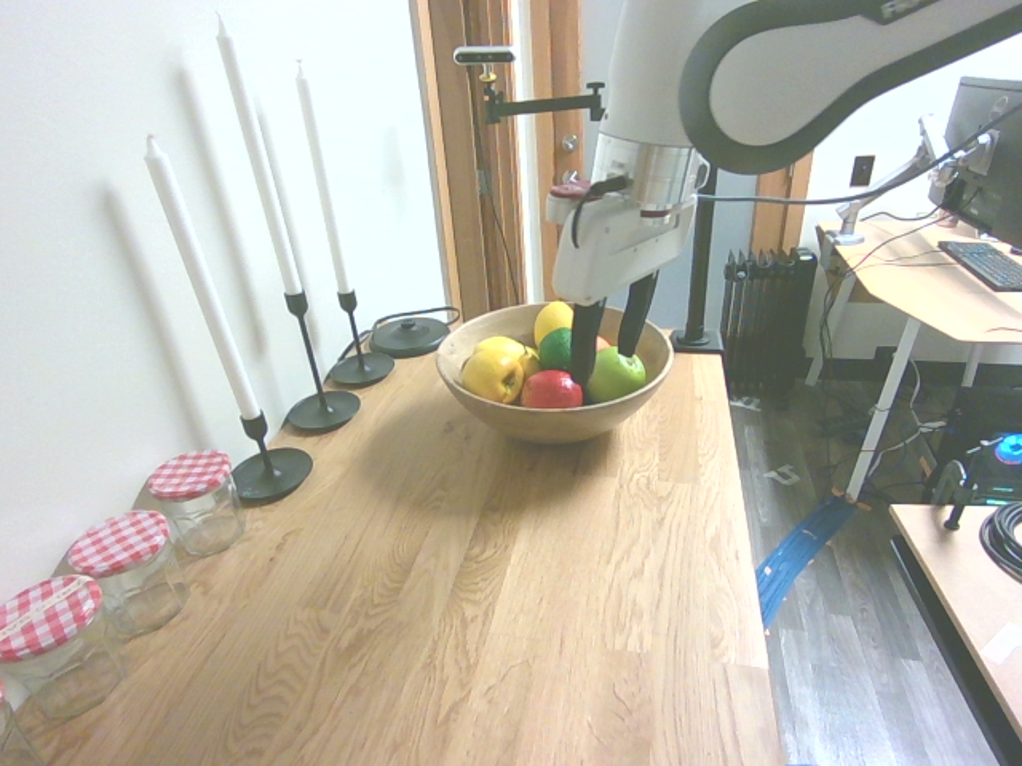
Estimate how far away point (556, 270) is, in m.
0.518
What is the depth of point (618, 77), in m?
0.490
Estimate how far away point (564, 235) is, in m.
0.506
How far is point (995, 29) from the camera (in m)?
0.341
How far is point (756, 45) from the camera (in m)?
0.370
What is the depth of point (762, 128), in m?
0.385
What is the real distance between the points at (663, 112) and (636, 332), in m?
0.230
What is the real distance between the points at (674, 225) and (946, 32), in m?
0.277
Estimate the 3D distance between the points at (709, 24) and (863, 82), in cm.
14.2
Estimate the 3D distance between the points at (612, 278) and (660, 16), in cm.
19.5
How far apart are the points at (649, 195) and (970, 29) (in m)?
0.224
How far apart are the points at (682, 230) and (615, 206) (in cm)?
14.3
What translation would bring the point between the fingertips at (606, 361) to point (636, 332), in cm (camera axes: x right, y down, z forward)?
3.3, -3.0, 1.3
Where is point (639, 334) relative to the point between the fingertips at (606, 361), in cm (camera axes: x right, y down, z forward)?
3.7, -2.9, 1.6
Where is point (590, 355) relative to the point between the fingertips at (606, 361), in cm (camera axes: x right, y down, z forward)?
-2.3, -0.4, -5.6
